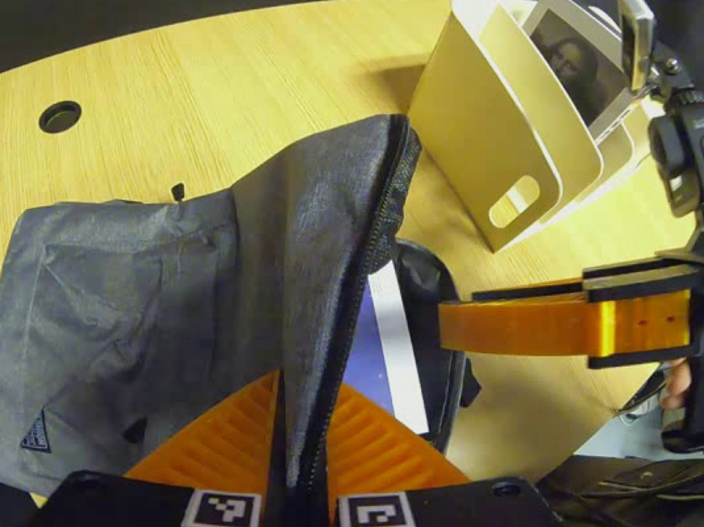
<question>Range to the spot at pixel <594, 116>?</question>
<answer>38.0 centimeters</answer>
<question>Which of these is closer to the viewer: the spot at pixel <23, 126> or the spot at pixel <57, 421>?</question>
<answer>the spot at pixel <57, 421></answer>
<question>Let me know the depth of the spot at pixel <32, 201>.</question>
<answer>34.7 centimeters</answer>
